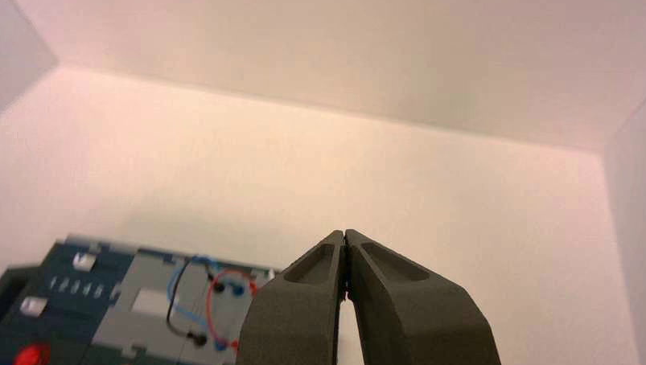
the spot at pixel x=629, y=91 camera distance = 41.8cm
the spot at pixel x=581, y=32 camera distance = 37.6cm
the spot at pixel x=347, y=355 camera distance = 37.4cm
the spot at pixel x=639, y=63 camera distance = 38.9cm
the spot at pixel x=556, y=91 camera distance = 44.2cm
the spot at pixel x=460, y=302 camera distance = 7.5cm
